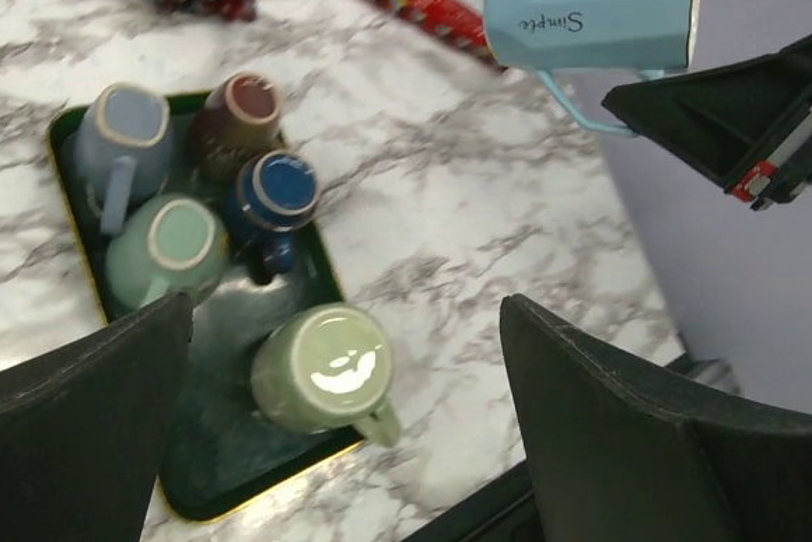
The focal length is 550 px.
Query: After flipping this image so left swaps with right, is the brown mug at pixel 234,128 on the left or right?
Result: right
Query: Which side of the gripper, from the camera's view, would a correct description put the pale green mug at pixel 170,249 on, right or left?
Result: left
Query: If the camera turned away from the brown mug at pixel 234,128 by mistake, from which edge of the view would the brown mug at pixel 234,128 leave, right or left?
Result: left
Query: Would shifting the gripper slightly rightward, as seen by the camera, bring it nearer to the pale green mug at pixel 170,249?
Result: no
